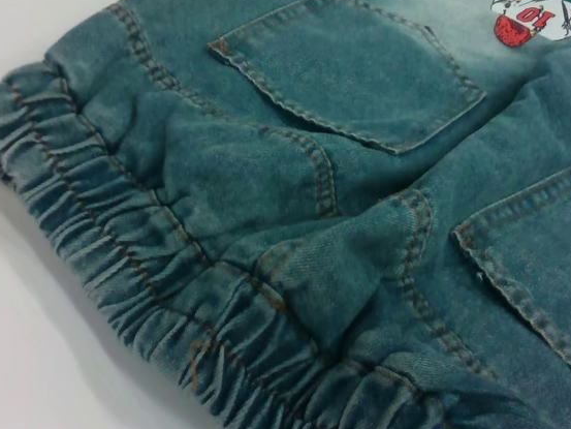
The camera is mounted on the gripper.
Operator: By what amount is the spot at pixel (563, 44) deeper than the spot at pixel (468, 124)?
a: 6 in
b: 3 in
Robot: b
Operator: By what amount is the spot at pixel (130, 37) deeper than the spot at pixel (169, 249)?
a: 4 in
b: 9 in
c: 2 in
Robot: c
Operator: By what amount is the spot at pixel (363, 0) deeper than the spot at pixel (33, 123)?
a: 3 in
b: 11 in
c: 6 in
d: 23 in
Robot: c
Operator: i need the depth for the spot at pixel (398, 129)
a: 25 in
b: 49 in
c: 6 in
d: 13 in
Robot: d
